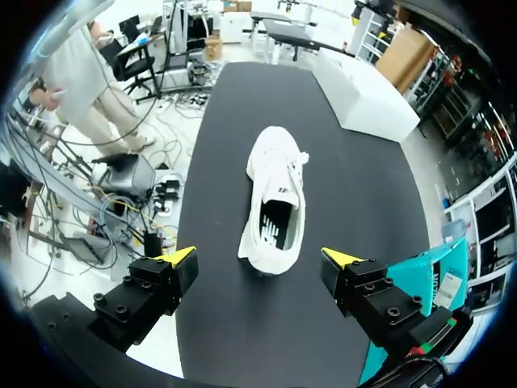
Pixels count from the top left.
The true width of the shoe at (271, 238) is 7 cm.
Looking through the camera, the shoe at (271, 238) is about 26 cm away.
